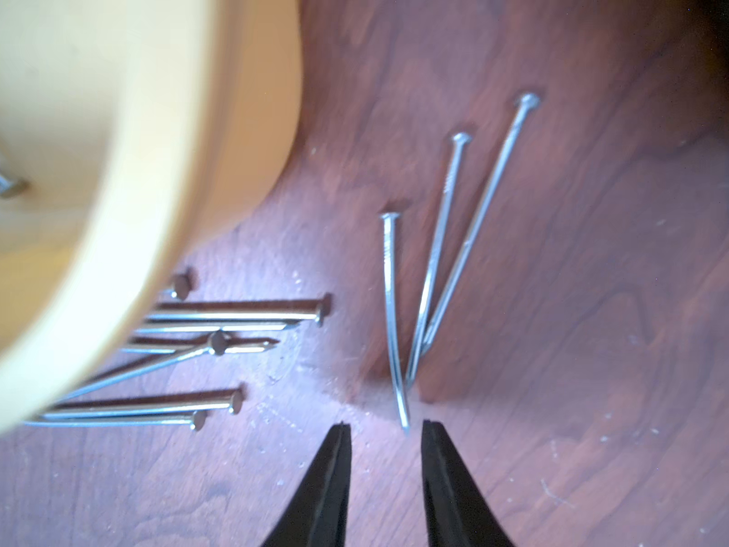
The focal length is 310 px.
### Along the tool's pointing axis, how far past the tip is the nail at column 529, row 99?
2.6 cm.

### lateral offset of the nail at column 529, row 99 from the gripper fingers?
Right 3.6 cm.

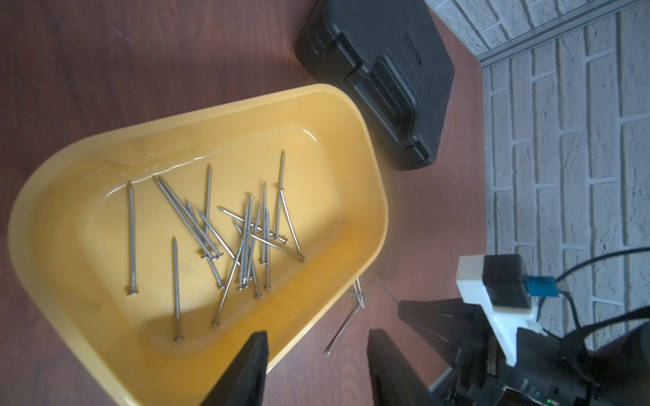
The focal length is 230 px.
### Along the tool's pointing axis, how far past the tip is the black plastic case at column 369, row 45?
21.9 cm.

### lateral offset of the black plastic case from the gripper fingers?
Right 5.2 cm.

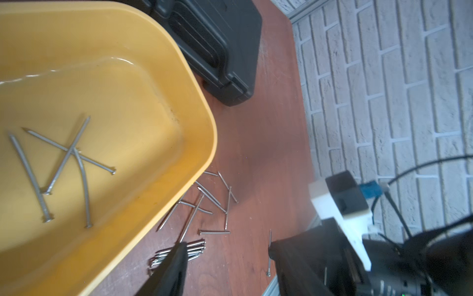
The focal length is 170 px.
### Along the tool's pointing axis, how far past the tip is the shallow yellow plastic storage box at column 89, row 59?
13.3 cm.

### lateral offset of the shallow yellow plastic storage box from the gripper fingers?
Left 14.9 cm.

